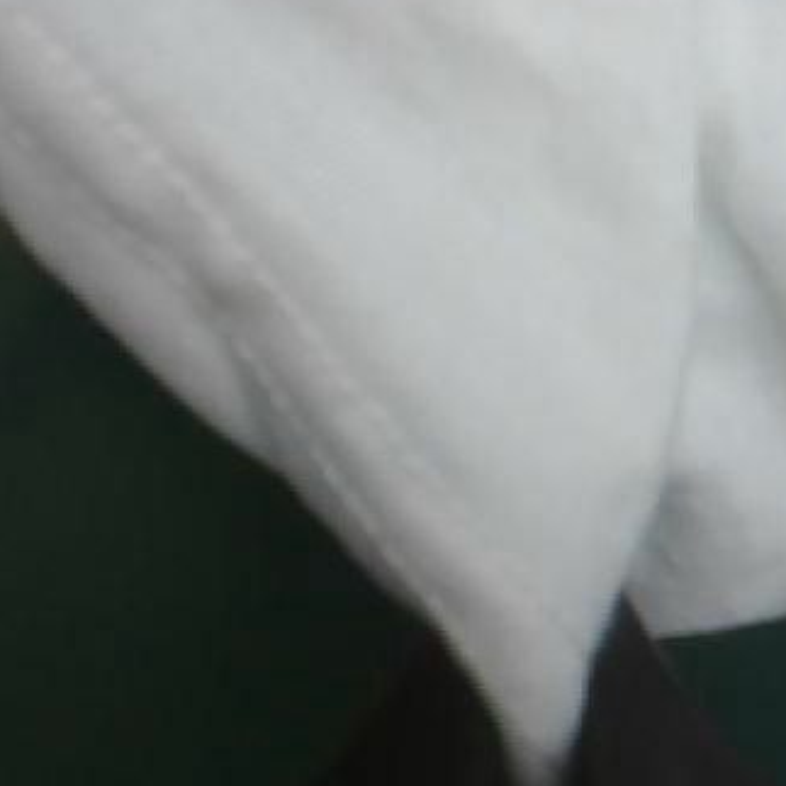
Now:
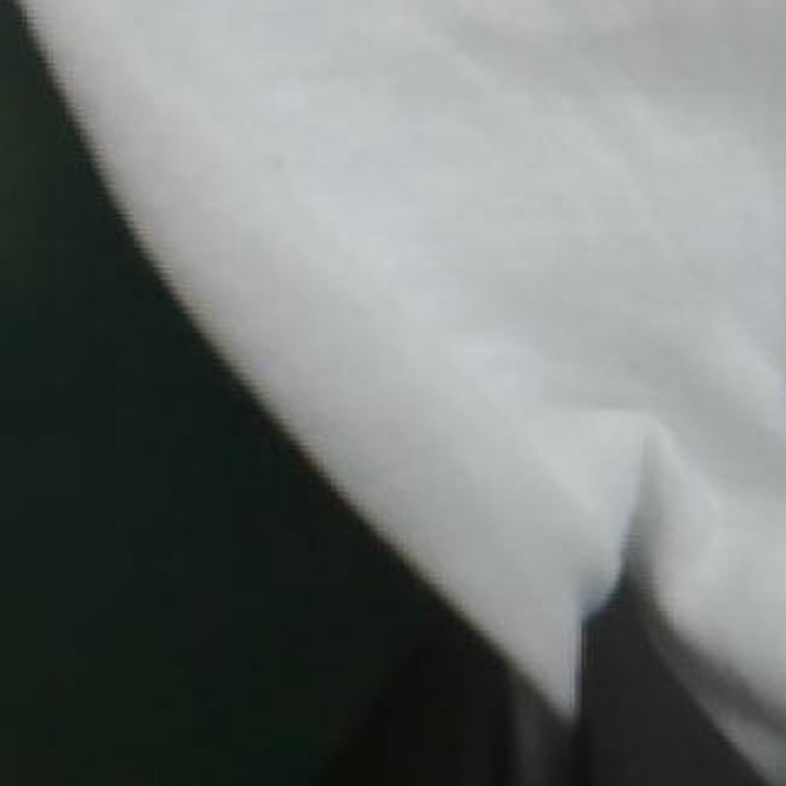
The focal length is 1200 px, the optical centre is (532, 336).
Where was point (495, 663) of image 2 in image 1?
on the gripper
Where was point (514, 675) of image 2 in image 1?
on the gripper
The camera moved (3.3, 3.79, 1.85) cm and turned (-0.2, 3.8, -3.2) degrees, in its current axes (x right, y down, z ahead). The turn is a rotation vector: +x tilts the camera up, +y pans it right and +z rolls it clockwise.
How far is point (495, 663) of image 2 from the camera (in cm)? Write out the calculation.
Match in image 1: it moves with the camera, so can't triangulate
Depth by eye ≈ 9.6 cm
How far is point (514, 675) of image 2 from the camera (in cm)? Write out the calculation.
Match in image 1: it moves with the camera, so can't triangulate
Depth by eye ≈ 9.8 cm
